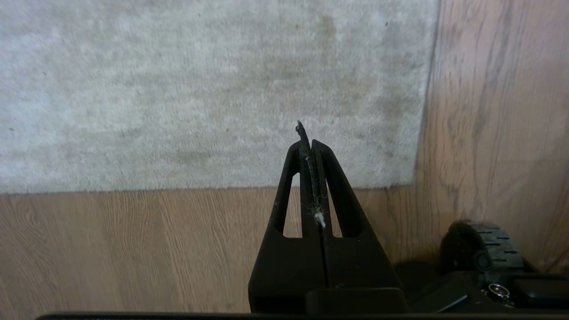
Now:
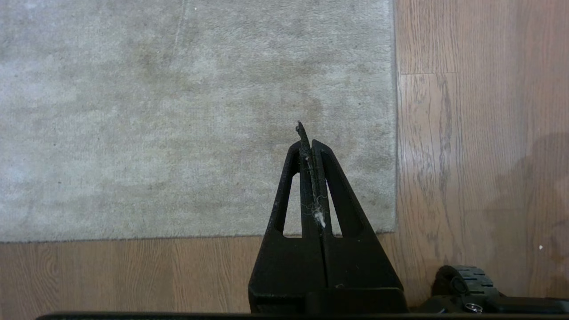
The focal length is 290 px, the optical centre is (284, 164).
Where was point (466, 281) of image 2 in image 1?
[489, 248]
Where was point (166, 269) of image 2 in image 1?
[156, 221]
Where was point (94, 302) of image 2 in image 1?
[87, 252]
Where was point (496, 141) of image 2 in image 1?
[560, 76]
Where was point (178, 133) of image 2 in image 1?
[145, 66]
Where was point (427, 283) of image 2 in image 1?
[439, 235]
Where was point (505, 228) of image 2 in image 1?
[539, 181]
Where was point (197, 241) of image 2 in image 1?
[185, 194]
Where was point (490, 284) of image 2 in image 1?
[515, 251]
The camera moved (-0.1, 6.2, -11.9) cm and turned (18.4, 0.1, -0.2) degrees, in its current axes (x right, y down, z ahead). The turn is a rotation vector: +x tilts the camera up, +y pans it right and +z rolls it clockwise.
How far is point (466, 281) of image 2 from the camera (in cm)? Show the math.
Match in image 1: (489, 248)
Lens distortion: small
With the camera's turn undone = (489, 248) rotated by (-18.4, -0.1, 0.2) degrees = (522, 364)
Disparity in y = 364 - 281 = 83 px
Pixels from centre = 364 - 164 = 200 px
Depth = (focal length * move down - pixels from centre * move ahead) / disparity = (290 * 6.2 - 200 * (-11.9)) / 83 = (1798 - (-2380)) / 83 = 4178 / 83 = 50.3 cm
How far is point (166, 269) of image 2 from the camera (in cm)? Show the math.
Match in image 1: (156, 221)
Lens distortion: small
With the camera's turn undone = (156, 221) rotated by (-18.4, -0.1, 0.2) degrees = (139, 328)
Disparity in y = 328 - 269 = 59 px
Pixels from centre = 328 - 164 = 164 px
Depth = (focal length * move down - pixels from centre * move ahead) / disparity = (290 * 6.2 - 164 * (-11.9)) / 59 = (1798 - (-1951.6)) / 59 = 3749.6 / 59 = 63.6 cm
